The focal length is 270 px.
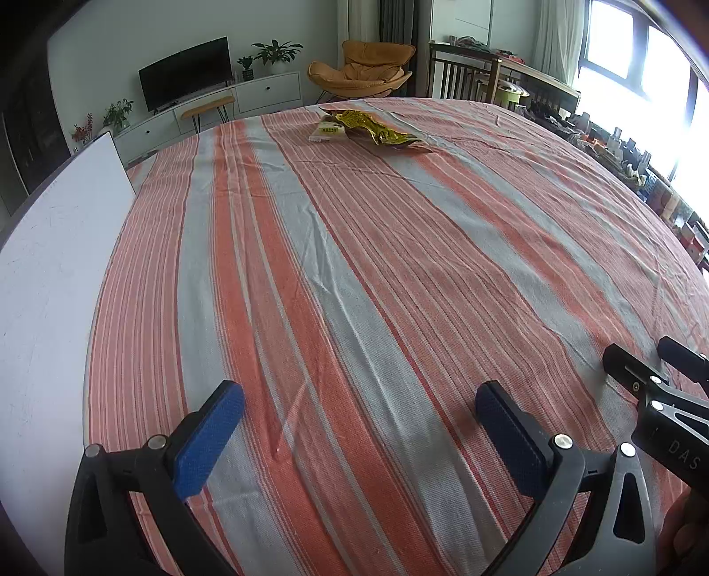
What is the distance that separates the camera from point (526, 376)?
0.113m

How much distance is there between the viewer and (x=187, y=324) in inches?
5.19

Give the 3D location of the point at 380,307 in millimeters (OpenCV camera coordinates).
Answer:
(11, 2, 138)

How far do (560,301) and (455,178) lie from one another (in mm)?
146

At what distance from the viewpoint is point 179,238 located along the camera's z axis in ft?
0.582

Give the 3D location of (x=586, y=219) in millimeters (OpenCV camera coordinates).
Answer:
(237, -88, 200)

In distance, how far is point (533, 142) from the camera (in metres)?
0.330

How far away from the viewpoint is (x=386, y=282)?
14.8 centimetres

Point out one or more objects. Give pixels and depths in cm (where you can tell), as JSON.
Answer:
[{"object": "crumpled yellow snack bag", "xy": [377, 129], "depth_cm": 25.3}, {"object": "orange chair", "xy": [364, 75], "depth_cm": 148.2}, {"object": "white board", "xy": [48, 265]}, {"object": "striped tablecloth", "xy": [354, 265], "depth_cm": 15.6}, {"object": "TV", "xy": [186, 87]}]

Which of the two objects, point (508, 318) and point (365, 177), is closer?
point (508, 318)

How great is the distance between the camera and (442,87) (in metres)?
1.659

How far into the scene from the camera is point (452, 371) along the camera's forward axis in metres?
0.117

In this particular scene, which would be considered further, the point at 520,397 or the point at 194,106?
the point at 194,106

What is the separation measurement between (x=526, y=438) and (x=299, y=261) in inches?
5.66

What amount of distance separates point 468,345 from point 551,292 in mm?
78

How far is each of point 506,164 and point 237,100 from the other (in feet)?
8.433

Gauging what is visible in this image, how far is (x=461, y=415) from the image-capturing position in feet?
0.345

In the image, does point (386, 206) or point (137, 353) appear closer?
point (137, 353)
